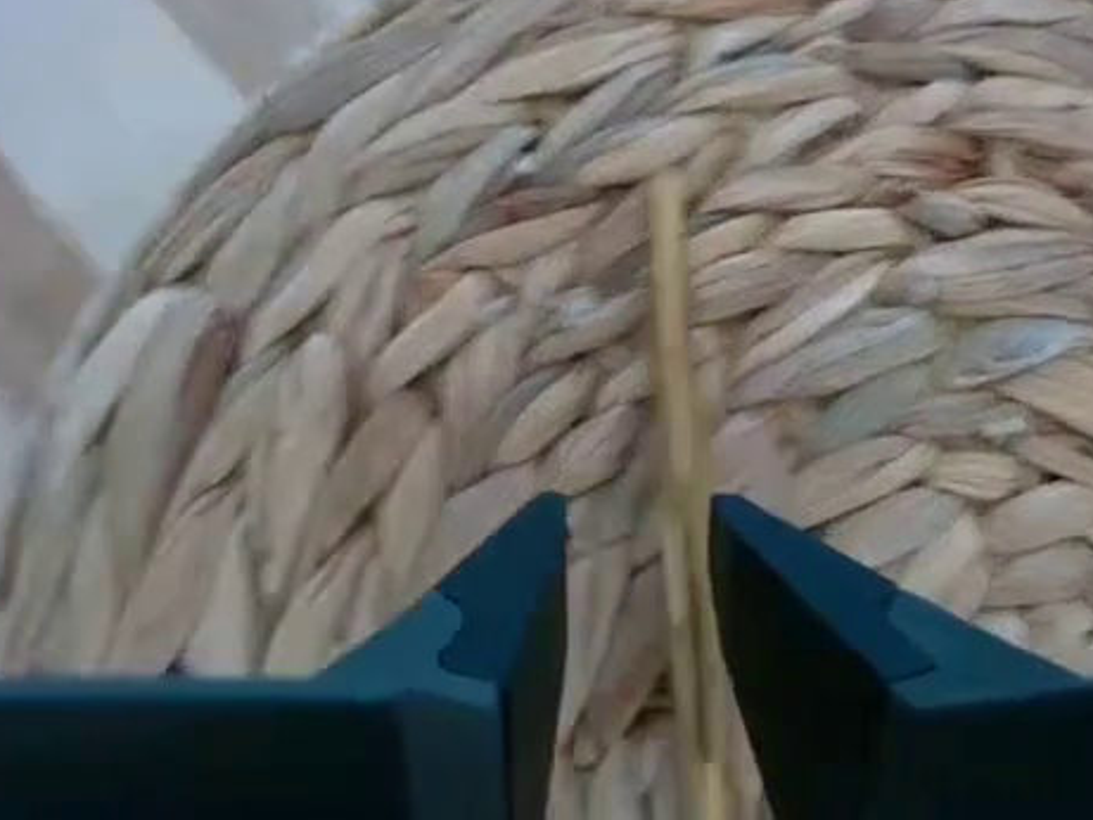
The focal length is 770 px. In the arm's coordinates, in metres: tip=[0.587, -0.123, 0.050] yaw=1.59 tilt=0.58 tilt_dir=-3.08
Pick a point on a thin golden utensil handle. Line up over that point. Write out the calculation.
Thin golden utensil handle: pixel (698, 674)
Where the gripper would land: (641, 543)
Offset right in the image ~ 0.010 m
Offset up in the image ~ -0.022 m
Image right, in the arm's axes = (cos(yaw), sin(yaw)) = (cos(1.59), sin(1.59)) = (-0.019, 1.000)
Image up, in the arm's axes = (-sin(yaw), cos(yaw)) = (-1.000, -0.019)
Move = offset right * image right + offset up * image up = 0.010 * (-0.019, 1.000) + (-0.022) * (-1.000, -0.019) = (0.022, 0.010) m
Goal = tip + move = (0.587, -0.123) + (0.022, 0.010) = (0.609, -0.113) m
Length of the move = sqrt(0.022**2 + 0.010**2) = 0.024 m
Lined up before moving (within 0.02 m)? 0.024 >= 0.02, so no
